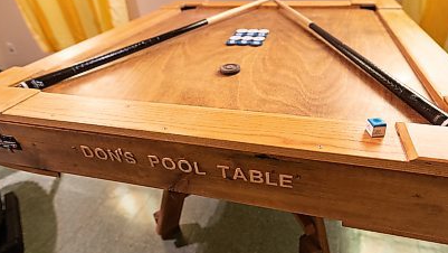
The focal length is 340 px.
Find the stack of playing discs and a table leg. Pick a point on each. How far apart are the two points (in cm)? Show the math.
Stack of playing discs: pixel (248, 37), depth: about 93.9 cm
Table leg: pixel (313, 244), depth: about 97.4 cm
Difference in the image plane: about 61.2 cm
Depth difference = 97.4 - 93.9 = 3.5 cm
Total distance = sqrt(difference in the image plane^2 + depth difference^2) = sqrt(61.2^2 + 3.5^2) = 61.3 cm
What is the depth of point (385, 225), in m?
0.562
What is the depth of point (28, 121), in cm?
64.0
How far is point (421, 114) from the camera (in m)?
0.594
